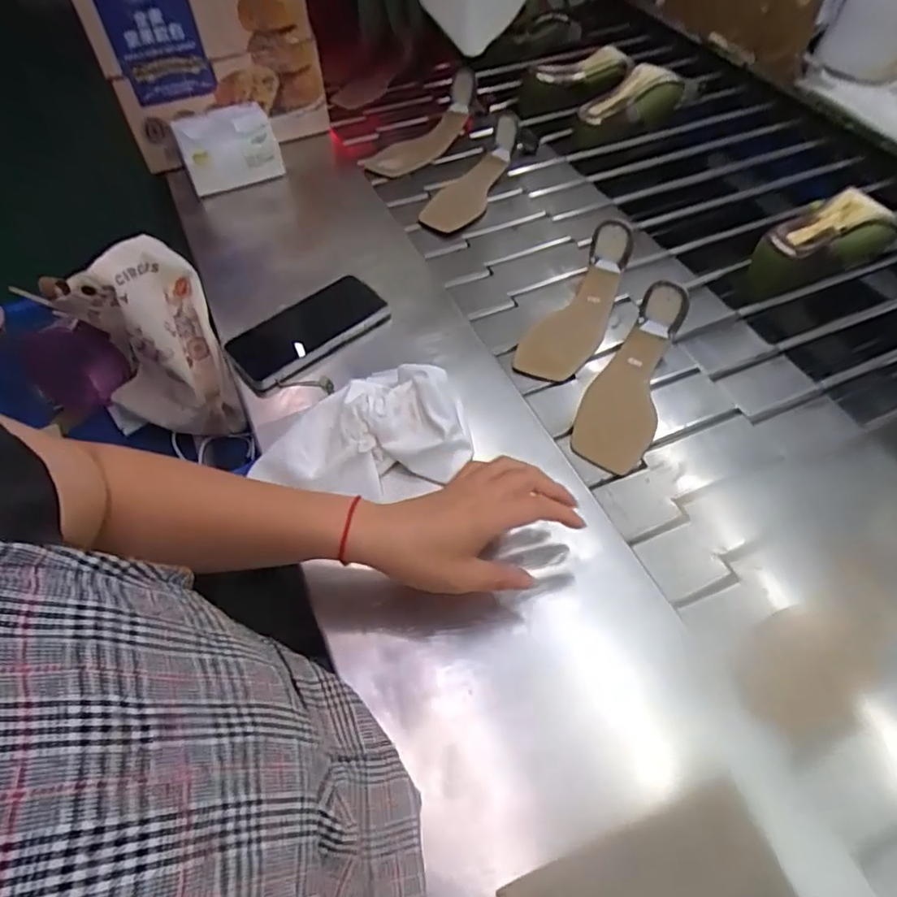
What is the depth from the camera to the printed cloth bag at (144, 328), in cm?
62.8
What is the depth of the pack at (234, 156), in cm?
77.2
